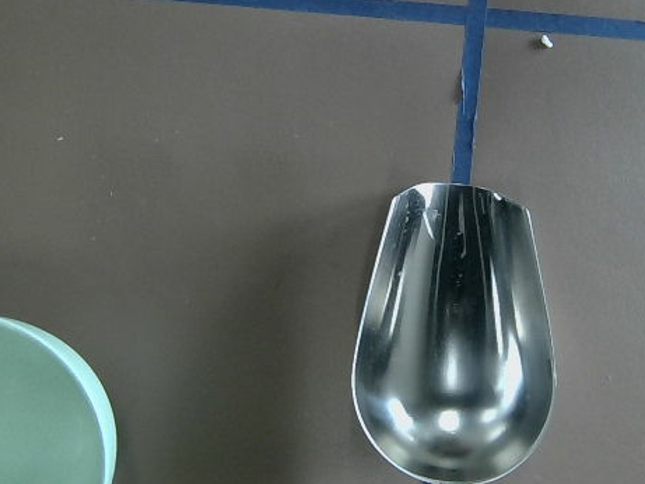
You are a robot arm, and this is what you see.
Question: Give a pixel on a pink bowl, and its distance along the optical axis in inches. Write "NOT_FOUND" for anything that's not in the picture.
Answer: NOT_FOUND

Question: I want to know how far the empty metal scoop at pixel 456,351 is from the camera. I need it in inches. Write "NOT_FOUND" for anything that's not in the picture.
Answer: 12.5

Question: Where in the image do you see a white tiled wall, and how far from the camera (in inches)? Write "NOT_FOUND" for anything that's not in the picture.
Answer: NOT_FOUND

